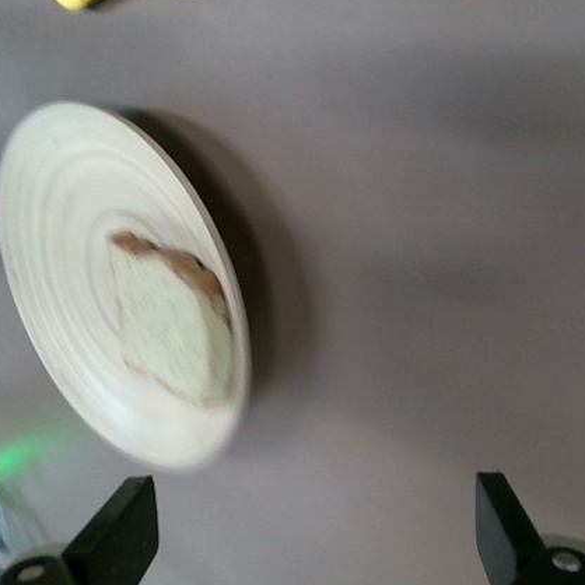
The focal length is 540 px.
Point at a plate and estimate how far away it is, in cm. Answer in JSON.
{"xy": [83, 178], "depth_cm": 43.0}
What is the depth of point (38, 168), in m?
0.439
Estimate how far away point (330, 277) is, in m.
0.358
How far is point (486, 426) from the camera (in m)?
0.328
